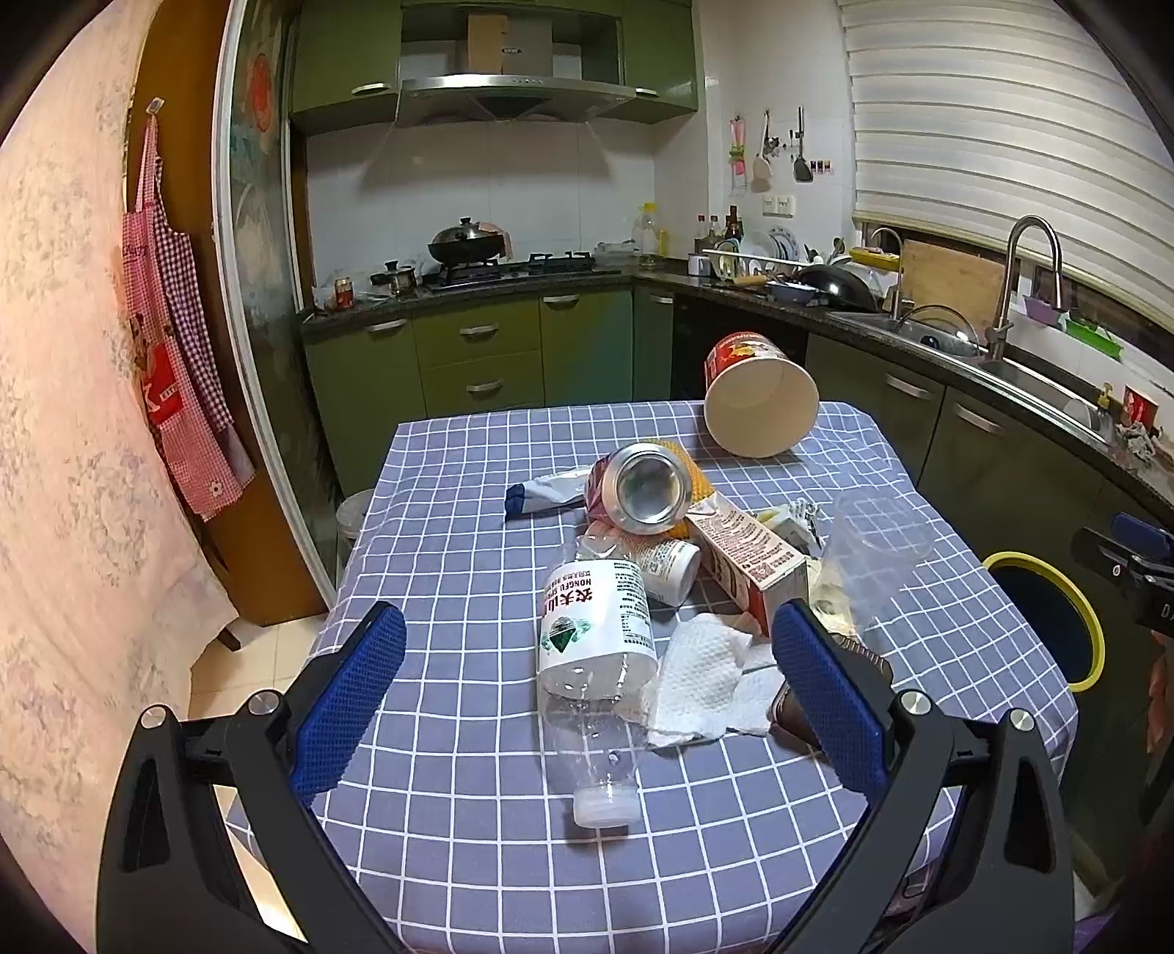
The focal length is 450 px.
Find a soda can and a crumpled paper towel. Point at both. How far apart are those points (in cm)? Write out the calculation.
Soda can: pixel (646, 489), depth: about 30.7 cm
Crumpled paper towel: pixel (705, 679), depth: about 24.9 cm
Offset across the image: about 12.0 cm
Depth offset = 30.7 - 24.9 = 5.8 cm
Total distance = sqrt(offset across the image^2 + depth offset^2) = sqrt(12.0^2 + 5.8^2) = 13.3 cm
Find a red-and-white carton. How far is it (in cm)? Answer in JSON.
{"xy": [749, 555], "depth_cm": 28.1}
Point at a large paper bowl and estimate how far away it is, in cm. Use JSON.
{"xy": [760, 404], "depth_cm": 47.4}
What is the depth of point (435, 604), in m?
0.33
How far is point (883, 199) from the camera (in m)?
1.11
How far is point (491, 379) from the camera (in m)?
1.63
